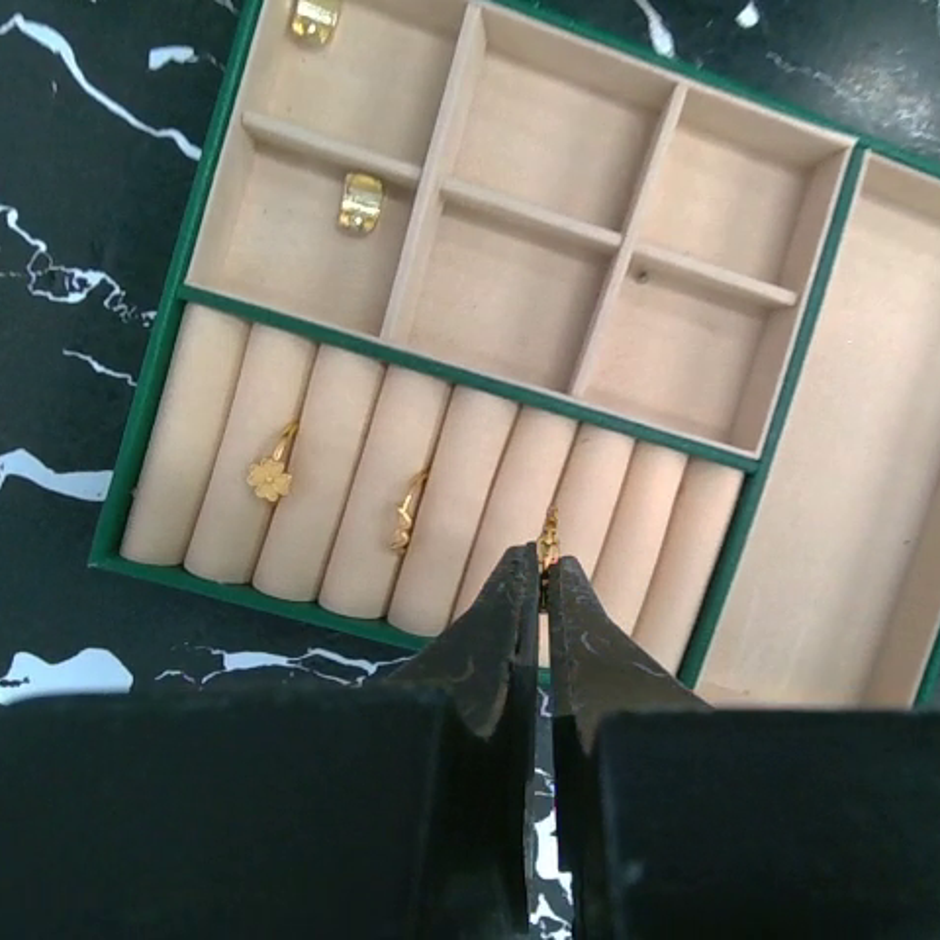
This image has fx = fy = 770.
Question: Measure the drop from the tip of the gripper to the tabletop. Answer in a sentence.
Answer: The tool tip's height over the tabletop is 6.2cm.

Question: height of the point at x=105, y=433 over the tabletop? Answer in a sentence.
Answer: The point at x=105, y=433 is 0.0cm above the tabletop.

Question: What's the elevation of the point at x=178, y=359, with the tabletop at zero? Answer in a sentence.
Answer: Relative to the tabletop, the height of the point at x=178, y=359 is 2.0cm.

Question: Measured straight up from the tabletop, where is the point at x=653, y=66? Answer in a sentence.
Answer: Relative to the tabletop, the height of the point at x=653, y=66 is 2.3cm.

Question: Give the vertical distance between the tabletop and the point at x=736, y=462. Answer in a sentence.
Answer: The point at x=736, y=462 is 2.4cm above the tabletop.

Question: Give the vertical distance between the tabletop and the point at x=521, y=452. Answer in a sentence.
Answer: Measured up from the tabletop, the point at x=521, y=452 is at 2.0cm.

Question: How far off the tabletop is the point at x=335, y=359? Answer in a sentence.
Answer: The point at x=335, y=359 is 2.0cm above the tabletop.

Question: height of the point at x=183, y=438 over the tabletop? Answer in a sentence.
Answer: The point at x=183, y=438 is 2.0cm above the tabletop.

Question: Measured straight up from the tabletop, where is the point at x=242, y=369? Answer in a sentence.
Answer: Measured up from the tabletop, the point at x=242, y=369 is at 1.9cm.

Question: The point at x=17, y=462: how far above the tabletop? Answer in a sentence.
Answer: The point at x=17, y=462 is 0.0cm above the tabletop.

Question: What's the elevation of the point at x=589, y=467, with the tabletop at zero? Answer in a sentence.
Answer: The point at x=589, y=467 is 2.0cm above the tabletop.

